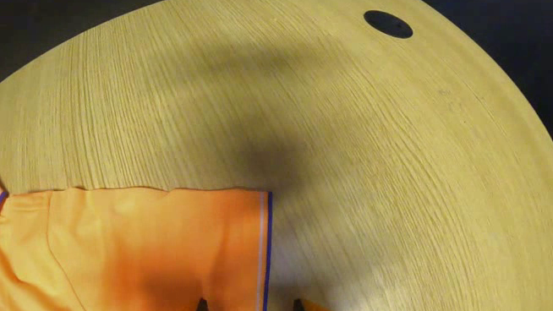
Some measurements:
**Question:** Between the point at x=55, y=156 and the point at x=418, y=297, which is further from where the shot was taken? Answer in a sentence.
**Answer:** Of the two, the point at x=418, y=297 and the point at x=55, y=156, the farther is the point at x=55, y=156.

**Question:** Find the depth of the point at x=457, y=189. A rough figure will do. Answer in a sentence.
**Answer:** The point at x=457, y=189 is at a depth of 155 mm.

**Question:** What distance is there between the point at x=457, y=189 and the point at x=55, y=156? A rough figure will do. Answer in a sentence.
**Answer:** A string stretched from the point at x=457, y=189 to the point at x=55, y=156 would measure 284 mm.

